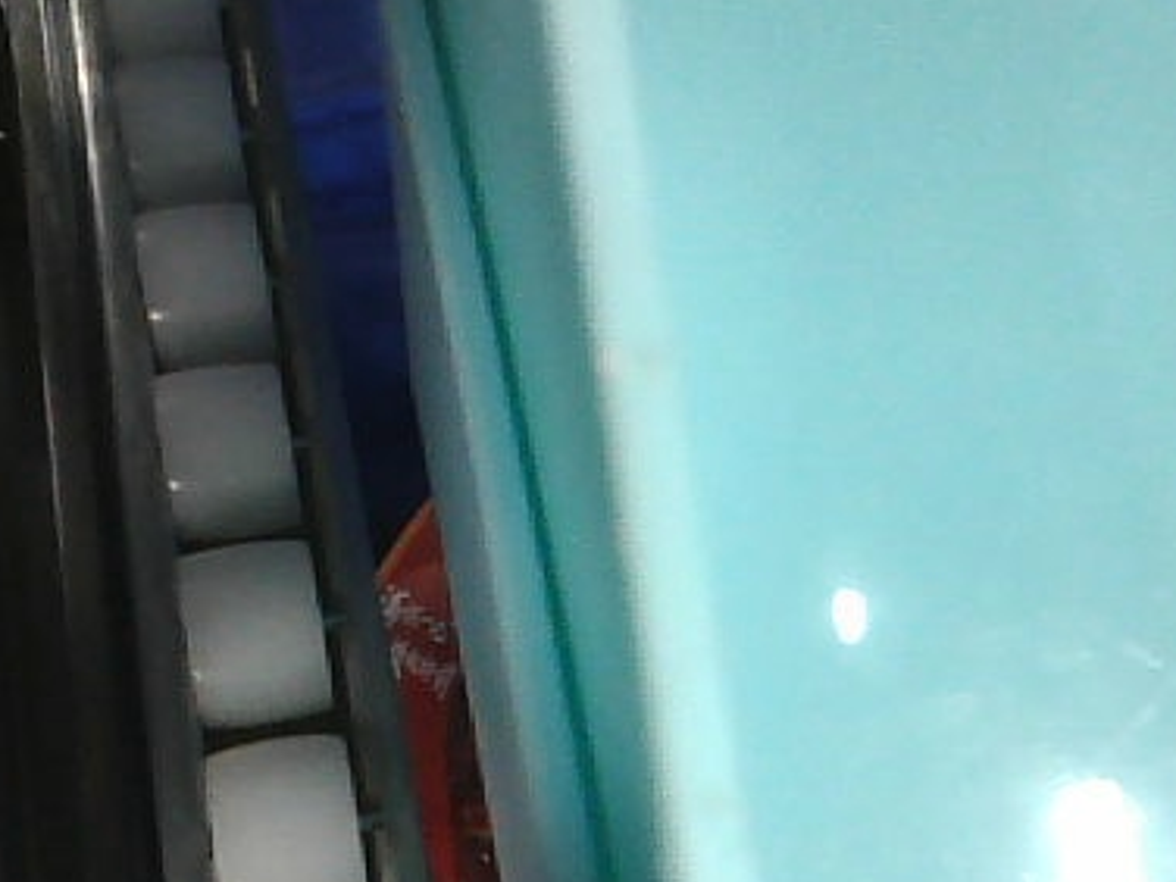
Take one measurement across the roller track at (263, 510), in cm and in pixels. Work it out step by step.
Actual size ≈ 4.0 cm
Edges: (119, 534), (354, 496)
Size in the image = √((354 - 119)² + (534 - 496)²) = 238 px
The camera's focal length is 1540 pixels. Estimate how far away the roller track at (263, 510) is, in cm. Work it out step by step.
Distance from the camera = focal length × actual size / size in the image = 1540 × 4.0 / 238 = 25.9 cm
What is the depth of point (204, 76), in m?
0.306
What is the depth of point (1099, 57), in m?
0.206
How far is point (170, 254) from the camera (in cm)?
29.1
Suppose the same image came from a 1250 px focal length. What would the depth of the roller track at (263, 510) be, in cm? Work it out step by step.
Distance from the camera = focal length × actual size / size in the image = 1250 × 4.0 / 238 = 21.0 cm
